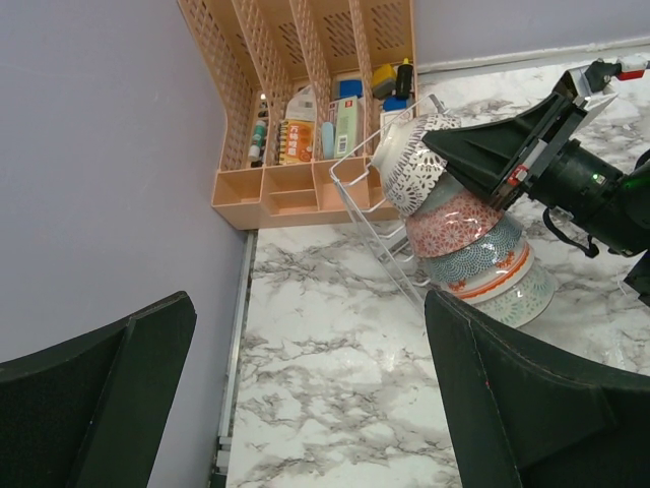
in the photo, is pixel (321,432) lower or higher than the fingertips Lower.
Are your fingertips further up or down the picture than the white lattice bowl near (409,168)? Down.
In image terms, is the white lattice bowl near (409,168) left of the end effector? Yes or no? No.
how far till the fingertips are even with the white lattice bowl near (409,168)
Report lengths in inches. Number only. 8.7
